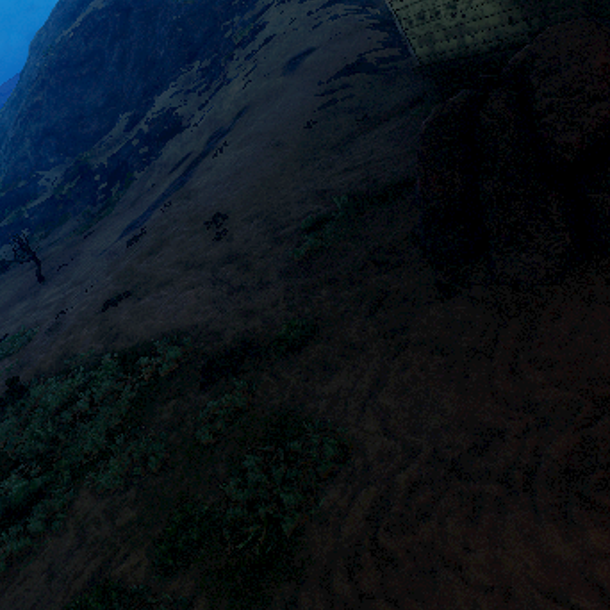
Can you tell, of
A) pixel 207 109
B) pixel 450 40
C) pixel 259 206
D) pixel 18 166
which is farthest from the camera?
pixel 18 166

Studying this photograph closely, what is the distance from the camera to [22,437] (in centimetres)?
873

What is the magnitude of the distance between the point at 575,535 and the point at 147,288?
982 cm

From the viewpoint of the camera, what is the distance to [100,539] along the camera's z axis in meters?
5.98

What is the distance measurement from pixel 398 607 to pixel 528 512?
3.30 feet

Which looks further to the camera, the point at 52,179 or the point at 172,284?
the point at 52,179

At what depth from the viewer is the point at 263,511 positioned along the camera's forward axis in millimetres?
5086

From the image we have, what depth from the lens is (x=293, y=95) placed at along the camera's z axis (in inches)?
692

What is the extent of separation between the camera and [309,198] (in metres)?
11.6

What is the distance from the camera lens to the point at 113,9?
108ft

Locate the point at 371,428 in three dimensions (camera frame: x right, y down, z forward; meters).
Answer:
(0.54, 1.02, 5.29)

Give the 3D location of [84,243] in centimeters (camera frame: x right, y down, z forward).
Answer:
(-841, -237, 2075)

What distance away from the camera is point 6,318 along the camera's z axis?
16.9 m

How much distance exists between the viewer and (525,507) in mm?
4079

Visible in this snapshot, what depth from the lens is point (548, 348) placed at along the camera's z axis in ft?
16.6

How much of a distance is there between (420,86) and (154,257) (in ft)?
26.8

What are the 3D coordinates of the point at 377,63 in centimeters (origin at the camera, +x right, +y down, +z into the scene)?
(218, -744, 1686)

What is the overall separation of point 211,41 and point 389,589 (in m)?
28.2

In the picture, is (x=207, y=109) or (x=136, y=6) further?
(x=136, y=6)

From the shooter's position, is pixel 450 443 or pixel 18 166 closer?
pixel 450 443

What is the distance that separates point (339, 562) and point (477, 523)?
0.99m

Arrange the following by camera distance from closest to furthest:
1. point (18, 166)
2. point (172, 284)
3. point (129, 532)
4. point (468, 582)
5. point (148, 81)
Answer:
1. point (468, 582)
2. point (129, 532)
3. point (172, 284)
4. point (148, 81)
5. point (18, 166)

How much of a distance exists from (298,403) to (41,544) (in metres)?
3.15
